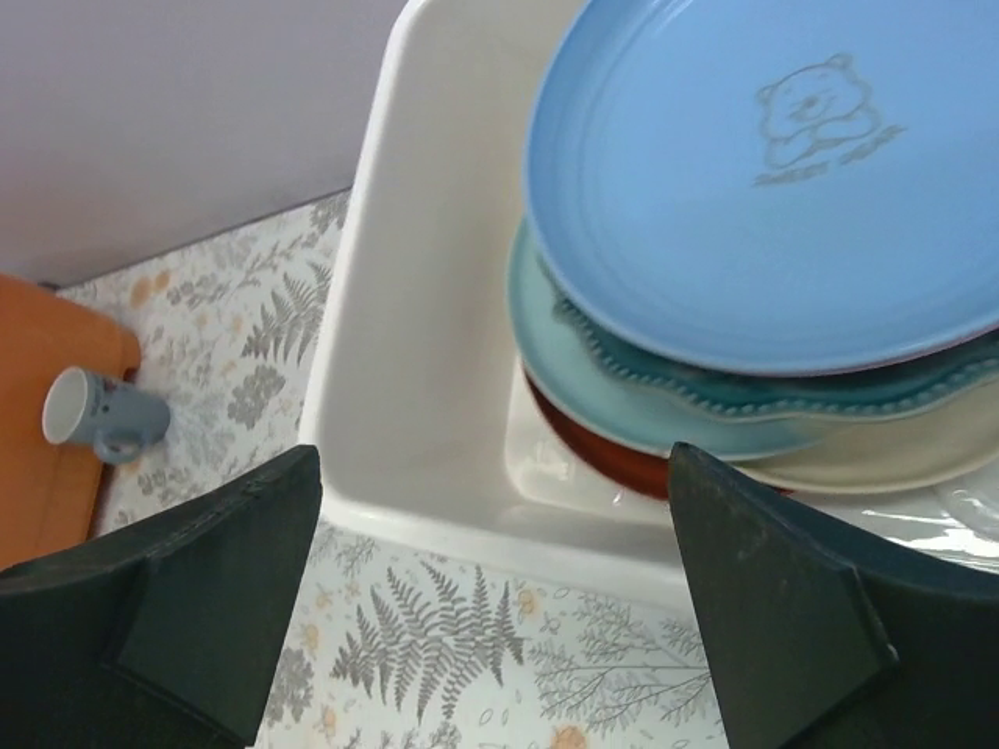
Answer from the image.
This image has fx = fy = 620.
the round light blue plate @ (760, 178) distance to camera: 0.208 meters
the round light blue plate @ (760, 178) horizontal side vs hand: right
